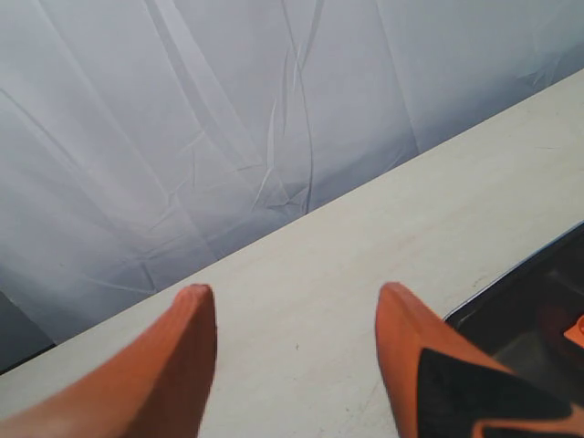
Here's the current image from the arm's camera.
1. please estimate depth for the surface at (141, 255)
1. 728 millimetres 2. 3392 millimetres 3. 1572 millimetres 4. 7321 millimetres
1.
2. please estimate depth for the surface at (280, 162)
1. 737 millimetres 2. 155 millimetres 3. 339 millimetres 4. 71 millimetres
1.
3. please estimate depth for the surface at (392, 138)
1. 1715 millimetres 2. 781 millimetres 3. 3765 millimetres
2.
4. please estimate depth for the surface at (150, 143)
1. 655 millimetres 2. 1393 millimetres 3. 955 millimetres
1.
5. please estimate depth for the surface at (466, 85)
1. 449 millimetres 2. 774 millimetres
2.
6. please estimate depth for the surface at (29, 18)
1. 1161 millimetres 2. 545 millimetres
2.
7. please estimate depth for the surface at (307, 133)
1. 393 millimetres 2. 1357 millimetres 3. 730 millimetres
3.
